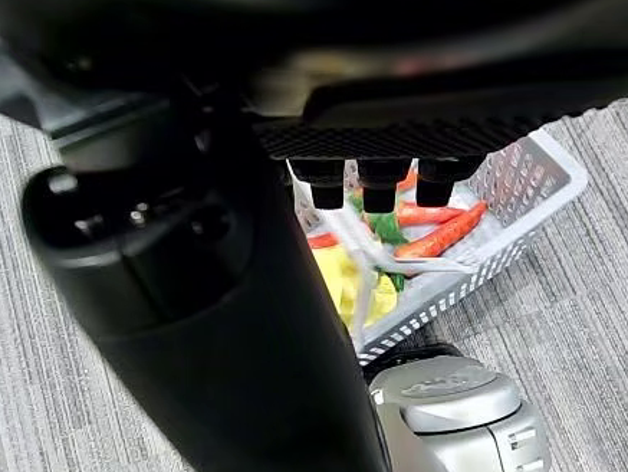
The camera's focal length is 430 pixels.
Prompt: Let me know the depth of pixel [470, 124].
Response: 2.6 inches.

Prompt: distance camera pixel [298, 348]
Response: 2.6 inches.

Prompt: Which is closer to the camera if you compare pixel [247, 334] and pixel [25, 466]?
Response: Pixel [247, 334].

